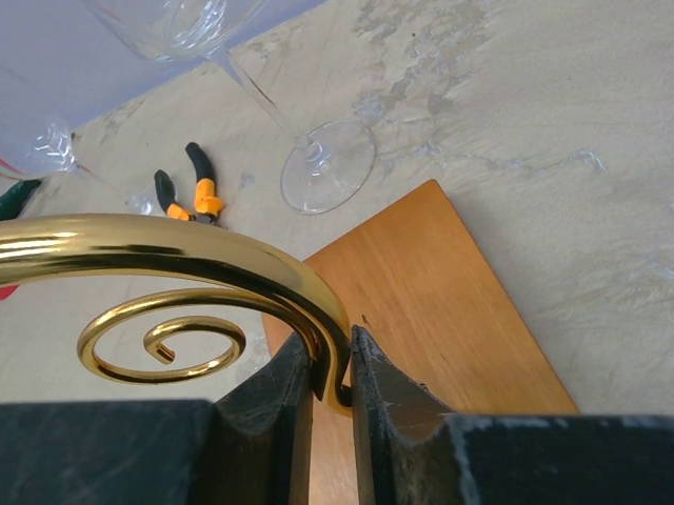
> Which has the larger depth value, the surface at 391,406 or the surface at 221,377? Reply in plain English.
Comparing the surface at 391,406 with the surface at 221,377, the object at greater depth is the surface at 221,377.
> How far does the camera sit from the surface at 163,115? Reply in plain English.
The scene depth at the surface at 163,115 is 479 mm.
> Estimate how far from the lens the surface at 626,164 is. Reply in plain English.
The distance from the camera to the surface at 626,164 is 207 mm.
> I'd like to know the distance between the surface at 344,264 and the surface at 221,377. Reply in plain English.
The real-world distance between the surface at 344,264 and the surface at 221,377 is approximately 110 mm.
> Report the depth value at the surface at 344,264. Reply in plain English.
From the viewpoint of this photo, the surface at 344,264 is 241 mm away.
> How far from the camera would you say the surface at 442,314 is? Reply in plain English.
Relative to the camera, the surface at 442,314 sits at a depth of 201 mm.
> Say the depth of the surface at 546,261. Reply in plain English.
The depth of the surface at 546,261 is 208 mm.
